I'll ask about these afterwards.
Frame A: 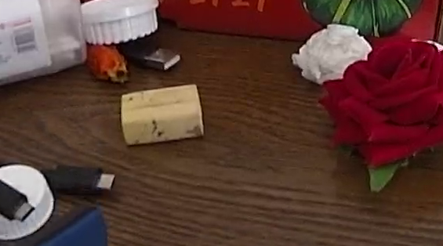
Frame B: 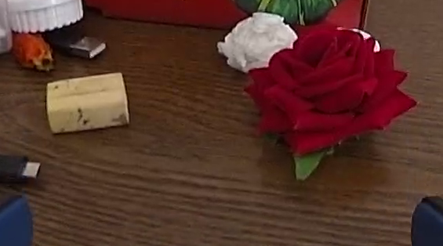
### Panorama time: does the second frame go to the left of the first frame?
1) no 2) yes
1

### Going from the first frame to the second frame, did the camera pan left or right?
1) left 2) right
2

